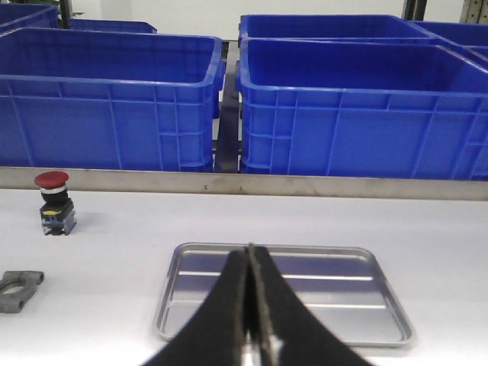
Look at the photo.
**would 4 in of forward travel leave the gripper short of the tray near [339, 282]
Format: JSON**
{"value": true}

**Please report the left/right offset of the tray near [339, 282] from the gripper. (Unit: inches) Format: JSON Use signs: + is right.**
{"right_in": 4.1}

